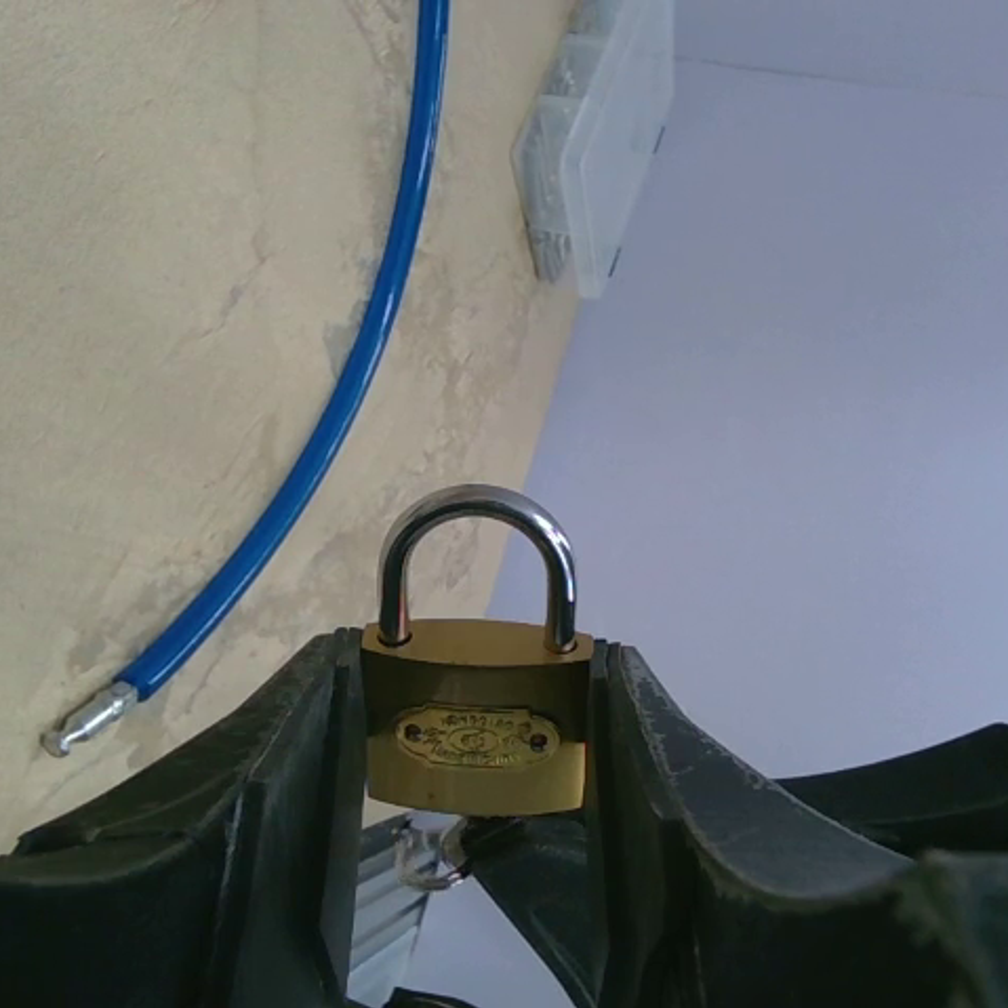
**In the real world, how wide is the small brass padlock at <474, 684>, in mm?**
34 mm

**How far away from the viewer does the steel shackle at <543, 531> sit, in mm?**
133 mm

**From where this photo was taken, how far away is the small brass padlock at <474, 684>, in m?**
0.132 m

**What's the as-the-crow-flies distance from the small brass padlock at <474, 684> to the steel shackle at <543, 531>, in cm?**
2.5 cm

